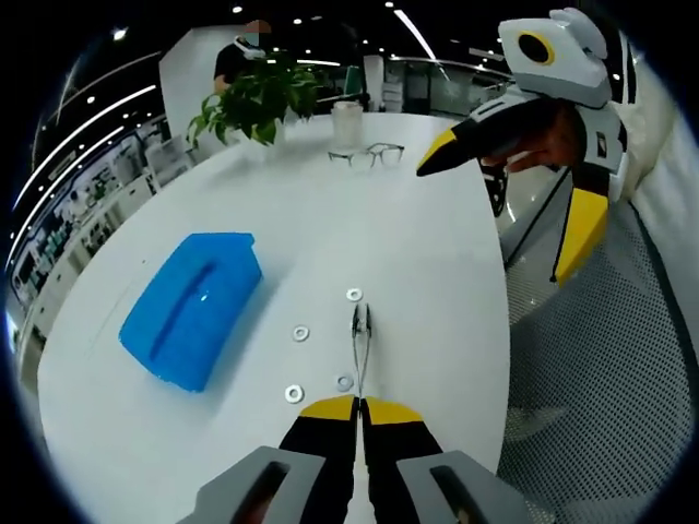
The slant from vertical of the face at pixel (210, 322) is 1 deg.
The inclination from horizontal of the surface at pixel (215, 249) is 88 deg.
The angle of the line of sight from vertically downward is 47 deg.
